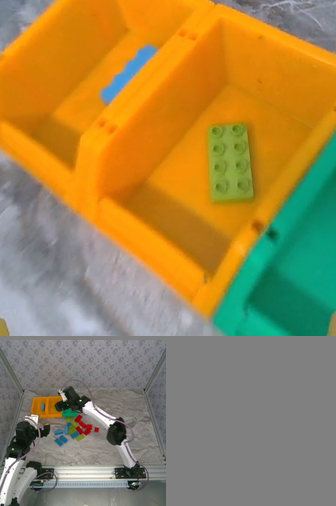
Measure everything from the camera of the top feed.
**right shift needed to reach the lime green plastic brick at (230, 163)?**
yes

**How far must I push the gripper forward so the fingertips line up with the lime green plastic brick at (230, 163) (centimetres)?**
21.9 centimeters

